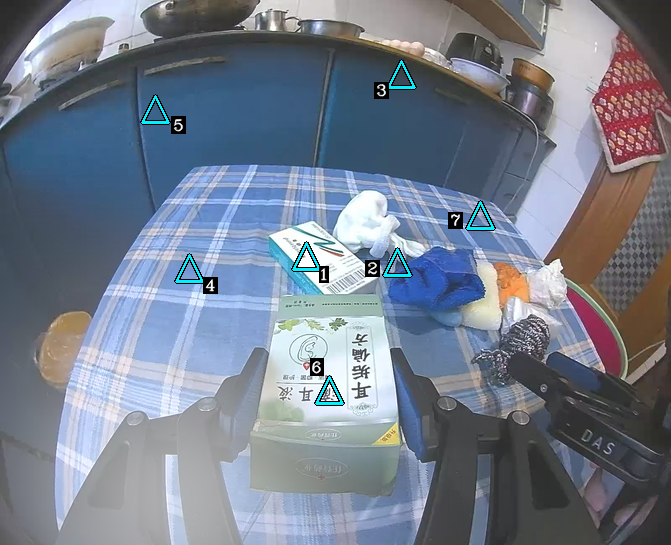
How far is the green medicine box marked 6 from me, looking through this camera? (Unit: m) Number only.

0.096

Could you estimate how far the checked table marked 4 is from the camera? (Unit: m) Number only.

0.206

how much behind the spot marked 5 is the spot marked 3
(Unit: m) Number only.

0.124

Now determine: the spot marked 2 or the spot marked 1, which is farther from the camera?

spot marked 2

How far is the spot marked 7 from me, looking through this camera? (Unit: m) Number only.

0.371

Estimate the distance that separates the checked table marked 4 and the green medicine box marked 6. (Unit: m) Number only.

0.175

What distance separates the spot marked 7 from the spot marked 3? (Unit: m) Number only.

0.385

